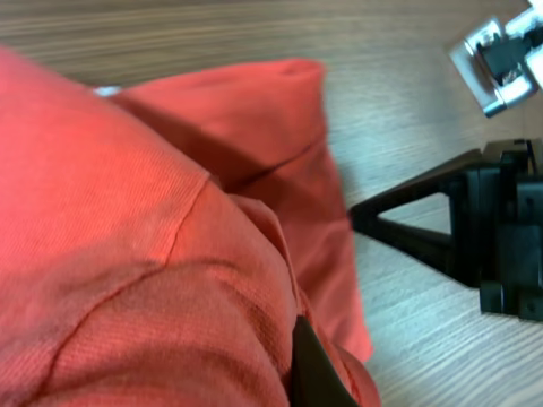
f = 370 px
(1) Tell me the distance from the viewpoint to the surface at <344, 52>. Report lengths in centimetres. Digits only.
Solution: 26.6
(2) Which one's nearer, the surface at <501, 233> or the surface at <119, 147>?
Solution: surface at <119, 147>
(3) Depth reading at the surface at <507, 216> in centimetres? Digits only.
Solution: 15.4
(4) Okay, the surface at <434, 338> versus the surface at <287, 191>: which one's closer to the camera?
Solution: surface at <287, 191>
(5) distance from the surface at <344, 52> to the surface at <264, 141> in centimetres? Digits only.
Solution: 10.5
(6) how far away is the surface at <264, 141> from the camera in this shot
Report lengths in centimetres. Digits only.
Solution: 21.7
